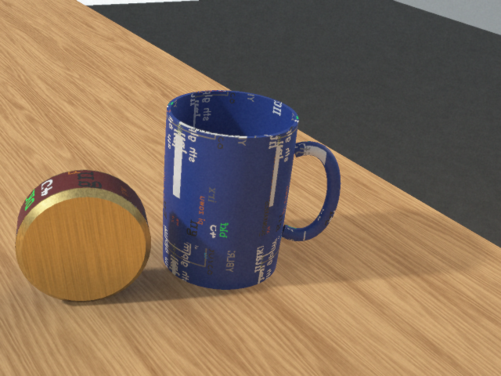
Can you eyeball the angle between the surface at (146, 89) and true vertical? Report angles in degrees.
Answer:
90°
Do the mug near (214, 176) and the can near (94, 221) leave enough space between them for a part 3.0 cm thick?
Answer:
no
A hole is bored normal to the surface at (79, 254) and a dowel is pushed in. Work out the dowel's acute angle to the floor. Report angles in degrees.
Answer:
0°
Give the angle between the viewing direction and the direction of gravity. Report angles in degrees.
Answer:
64°
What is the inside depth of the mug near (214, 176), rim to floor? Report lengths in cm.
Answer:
11.1 cm
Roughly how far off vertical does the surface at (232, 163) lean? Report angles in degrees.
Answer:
0°
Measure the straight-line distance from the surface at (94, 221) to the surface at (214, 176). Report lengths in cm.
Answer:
8.1 cm
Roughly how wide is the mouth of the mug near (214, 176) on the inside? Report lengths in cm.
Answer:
8.6 cm
